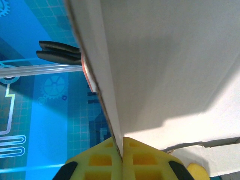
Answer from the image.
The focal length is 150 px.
The surface at <80, 144> has a depth from the camera of 0.702 m.
The surface at <1, 50> has a depth from the camera of 0.672 m.
The scene depth at the surface at <0, 50> is 0.665 m.
Comparing the surface at <33, 11> with the surface at <45, 117>, the object at greater depth is the surface at <45, 117>.
The range from the camera to the surface at <83, 136> is 0.712 m.
The surface at <54, 133> lies at roughly 0.719 m from the camera.
From the surface at <33, 11> to the surface at <80, 144> it is 0.576 m.
